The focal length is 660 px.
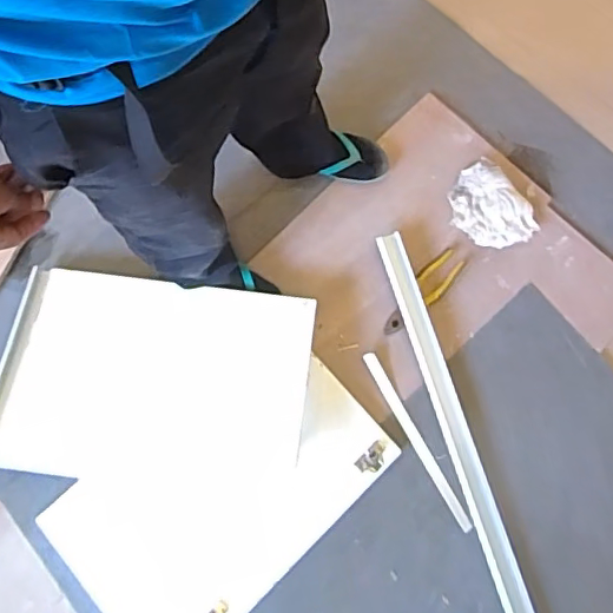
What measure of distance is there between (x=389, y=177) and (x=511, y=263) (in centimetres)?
29.2

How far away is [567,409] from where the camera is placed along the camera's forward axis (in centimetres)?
124.8

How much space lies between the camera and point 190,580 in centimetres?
115.1

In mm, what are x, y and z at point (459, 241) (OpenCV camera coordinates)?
(304, -134, 1305)

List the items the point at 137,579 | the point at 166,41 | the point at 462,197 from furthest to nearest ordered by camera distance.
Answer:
the point at 462,197
the point at 137,579
the point at 166,41

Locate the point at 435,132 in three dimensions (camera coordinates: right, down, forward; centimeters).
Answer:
(26.8, -36.2, 132.3)

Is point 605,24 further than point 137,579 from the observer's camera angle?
Yes

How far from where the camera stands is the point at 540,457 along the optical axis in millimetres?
1227

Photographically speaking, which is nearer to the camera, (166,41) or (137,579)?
(166,41)

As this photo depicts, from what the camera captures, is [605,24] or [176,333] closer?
[176,333]

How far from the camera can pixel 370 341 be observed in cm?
124.8

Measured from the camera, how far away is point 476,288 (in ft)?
4.222

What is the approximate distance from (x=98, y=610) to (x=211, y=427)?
0.331 m

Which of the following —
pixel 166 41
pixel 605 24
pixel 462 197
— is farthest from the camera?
pixel 605 24

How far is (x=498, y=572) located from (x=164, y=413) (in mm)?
626

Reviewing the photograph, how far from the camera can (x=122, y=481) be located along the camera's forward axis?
116.4 centimetres

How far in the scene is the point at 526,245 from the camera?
51.18 inches

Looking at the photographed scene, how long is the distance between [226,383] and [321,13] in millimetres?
666

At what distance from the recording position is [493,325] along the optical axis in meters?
1.267

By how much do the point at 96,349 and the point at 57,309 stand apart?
0.105 m

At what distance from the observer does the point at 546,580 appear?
1195 mm

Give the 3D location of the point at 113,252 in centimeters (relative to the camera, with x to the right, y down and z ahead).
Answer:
(-37.0, -10.6, 125.6)

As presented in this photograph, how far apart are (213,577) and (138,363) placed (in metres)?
0.371
